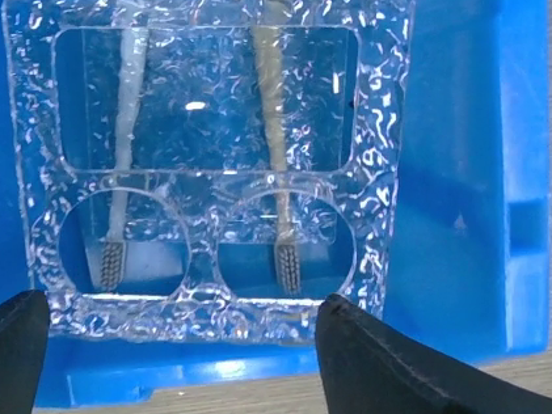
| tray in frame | yes |
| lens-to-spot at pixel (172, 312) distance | 159 millimeters |
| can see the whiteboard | no |
